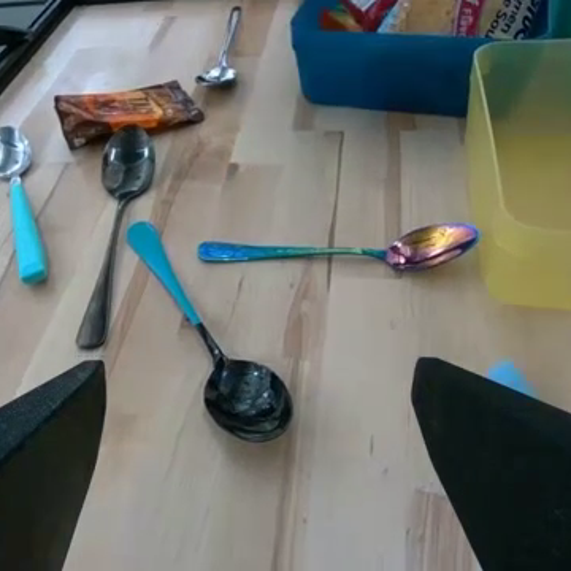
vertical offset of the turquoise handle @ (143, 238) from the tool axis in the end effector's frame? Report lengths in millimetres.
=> down by 35
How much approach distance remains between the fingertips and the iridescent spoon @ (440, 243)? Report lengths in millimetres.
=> 205
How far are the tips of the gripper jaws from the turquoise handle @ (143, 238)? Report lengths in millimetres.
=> 271
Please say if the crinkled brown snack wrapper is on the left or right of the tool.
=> left
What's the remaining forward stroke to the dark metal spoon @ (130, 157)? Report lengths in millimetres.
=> 313
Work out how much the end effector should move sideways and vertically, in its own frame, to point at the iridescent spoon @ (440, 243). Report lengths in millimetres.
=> right by 126, down by 24
